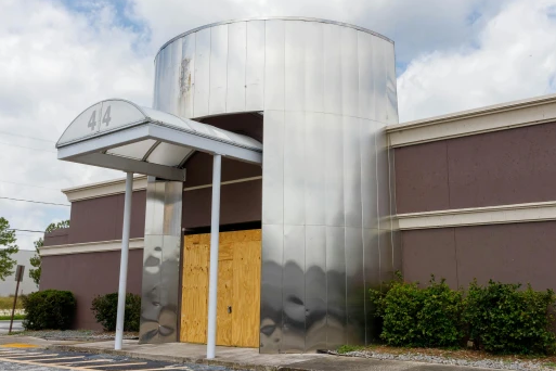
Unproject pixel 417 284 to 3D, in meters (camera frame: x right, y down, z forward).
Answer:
(3.30, 2.34, 13.93)

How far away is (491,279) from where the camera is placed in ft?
42.3

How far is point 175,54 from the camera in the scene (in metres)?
15.2

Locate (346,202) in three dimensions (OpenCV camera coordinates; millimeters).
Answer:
(1591, 387, 13676)

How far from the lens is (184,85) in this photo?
14715 millimetres

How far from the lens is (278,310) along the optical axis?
12.9 m

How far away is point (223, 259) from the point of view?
49.8 feet

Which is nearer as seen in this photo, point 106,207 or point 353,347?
point 353,347

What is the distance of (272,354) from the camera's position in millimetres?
12644

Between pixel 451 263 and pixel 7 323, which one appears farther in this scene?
pixel 7 323

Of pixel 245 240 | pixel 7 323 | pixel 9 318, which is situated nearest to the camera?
pixel 245 240

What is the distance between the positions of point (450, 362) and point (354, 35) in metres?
8.02

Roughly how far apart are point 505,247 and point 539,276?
2.98 ft

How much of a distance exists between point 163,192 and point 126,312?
4.68 meters

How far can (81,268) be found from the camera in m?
22.9

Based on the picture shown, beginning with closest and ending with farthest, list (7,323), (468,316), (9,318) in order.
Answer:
(468,316) < (7,323) < (9,318)

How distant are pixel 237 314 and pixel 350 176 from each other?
437 cm

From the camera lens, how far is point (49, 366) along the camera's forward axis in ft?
39.4

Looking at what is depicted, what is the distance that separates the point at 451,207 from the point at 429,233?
0.84 meters

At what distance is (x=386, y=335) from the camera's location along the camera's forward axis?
13.2 metres

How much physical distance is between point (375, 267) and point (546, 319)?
3861mm

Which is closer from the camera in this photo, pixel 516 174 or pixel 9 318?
pixel 516 174

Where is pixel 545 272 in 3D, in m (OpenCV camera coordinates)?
(5.66, 1.84, 12.42)
